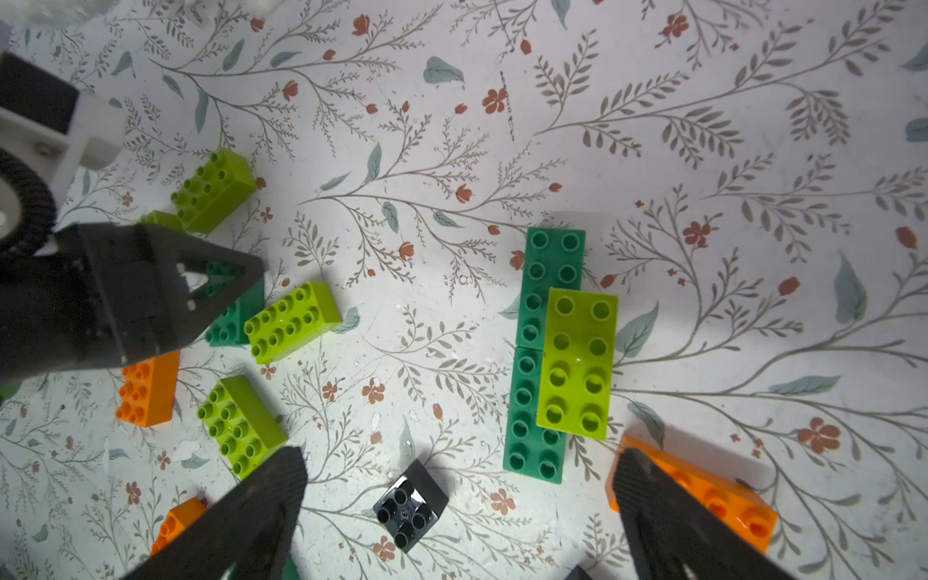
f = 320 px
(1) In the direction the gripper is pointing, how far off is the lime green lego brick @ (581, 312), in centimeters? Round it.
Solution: 7 centimeters
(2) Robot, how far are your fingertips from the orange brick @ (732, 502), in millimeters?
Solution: 145 millimeters
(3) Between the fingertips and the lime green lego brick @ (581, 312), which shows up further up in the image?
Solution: The lime green lego brick @ (581, 312)
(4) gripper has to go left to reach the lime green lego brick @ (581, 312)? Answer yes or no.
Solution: No
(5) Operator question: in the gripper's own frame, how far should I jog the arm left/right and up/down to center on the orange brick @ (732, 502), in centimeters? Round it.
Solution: 13 centimeters right; 6 centimeters down
